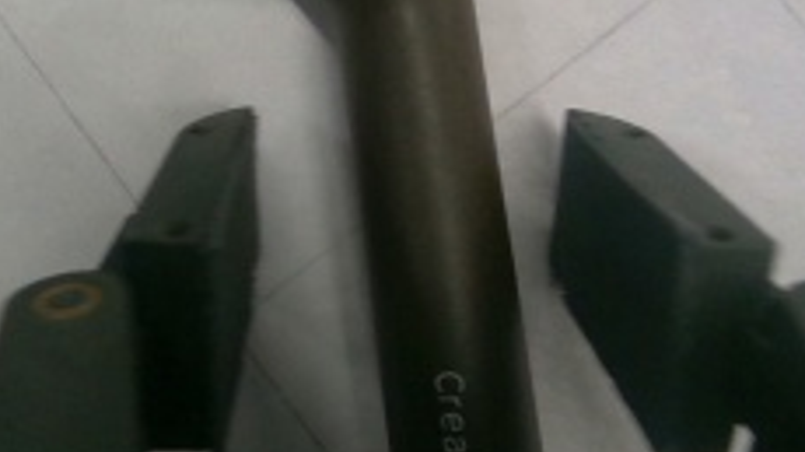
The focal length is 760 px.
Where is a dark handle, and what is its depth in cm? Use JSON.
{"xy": [449, 331], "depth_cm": 8.3}
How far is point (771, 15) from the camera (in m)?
0.111
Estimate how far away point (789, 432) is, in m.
0.062
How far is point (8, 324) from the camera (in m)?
0.063
